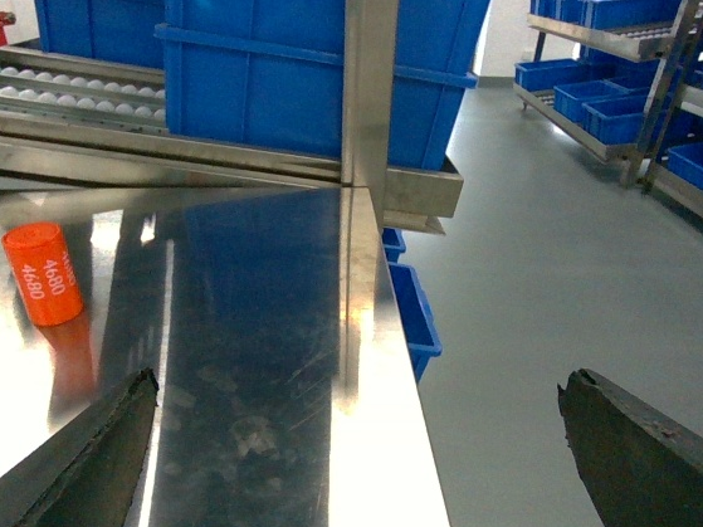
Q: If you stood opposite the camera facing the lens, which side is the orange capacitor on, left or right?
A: right
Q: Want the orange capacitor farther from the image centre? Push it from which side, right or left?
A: right
